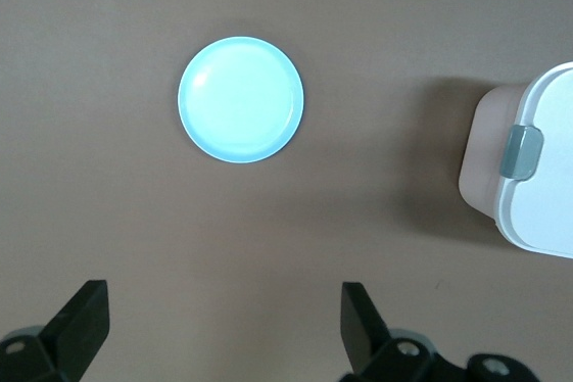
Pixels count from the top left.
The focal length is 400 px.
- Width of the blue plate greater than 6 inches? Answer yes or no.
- yes
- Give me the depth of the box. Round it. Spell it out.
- nineteen inches
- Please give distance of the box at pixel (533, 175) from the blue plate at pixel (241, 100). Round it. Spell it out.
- fifteen inches
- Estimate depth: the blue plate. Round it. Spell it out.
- twenty-four inches
